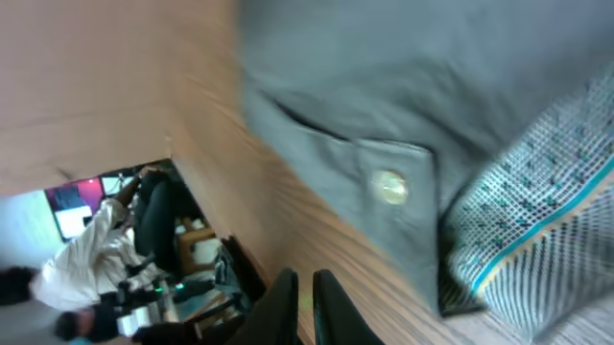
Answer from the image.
the spot at (92, 53) observed depth: 24.3 in
the spot at (323, 234) z distance from camera: 10.5 in
farther from camera (the spot at (59, 197) vs the spot at (396, 26)): the spot at (59, 197)
the spot at (18, 57) depth: 22.3 in
deeper object, the spot at (367, 20) vs the spot at (318, 128): the spot at (318, 128)
the spot at (323, 234) to the spot at (92, 53) straight line: 25.0 in
